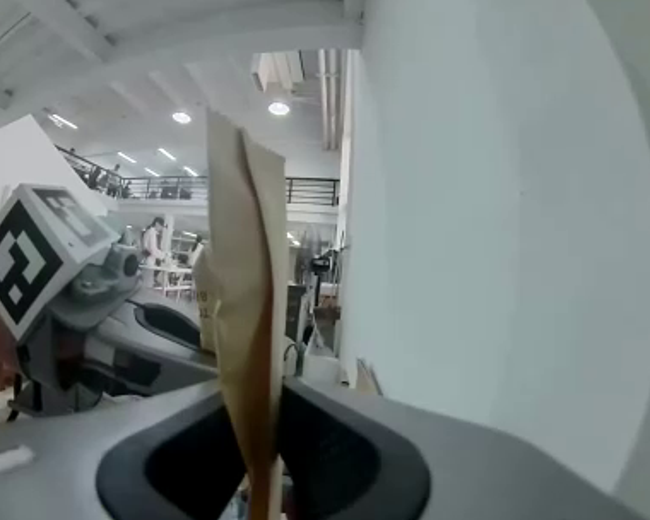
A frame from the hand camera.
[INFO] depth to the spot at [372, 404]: 8.1 centimeters
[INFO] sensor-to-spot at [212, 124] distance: 7.2 centimeters
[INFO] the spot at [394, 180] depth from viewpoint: 70.5 centimeters
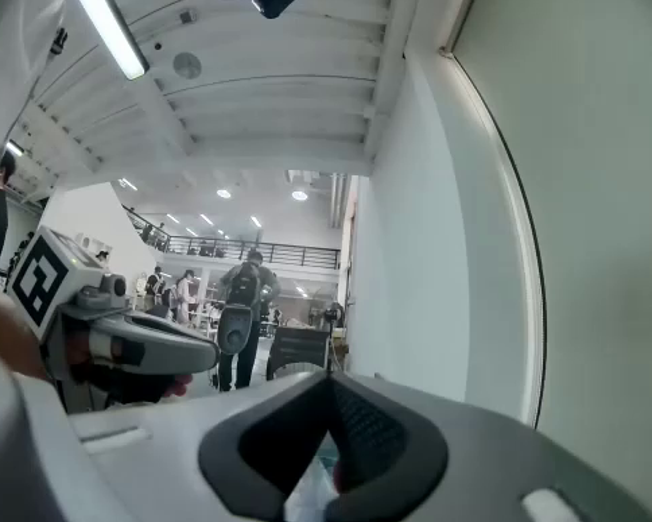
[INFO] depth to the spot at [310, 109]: 155.8 centimeters
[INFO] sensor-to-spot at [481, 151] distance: 49.5 centimeters
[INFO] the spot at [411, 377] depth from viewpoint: 59.3 centimeters
